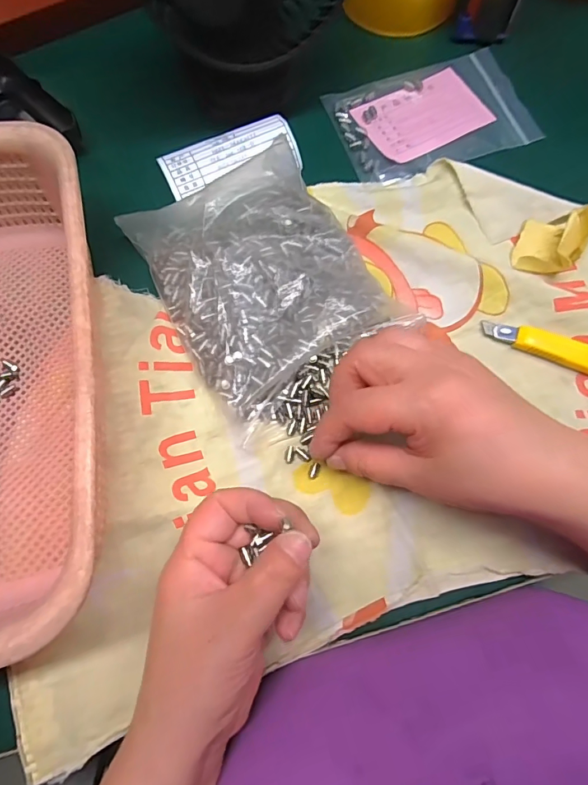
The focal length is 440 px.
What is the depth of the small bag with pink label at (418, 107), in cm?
35.1
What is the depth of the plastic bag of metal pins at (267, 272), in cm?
28.7
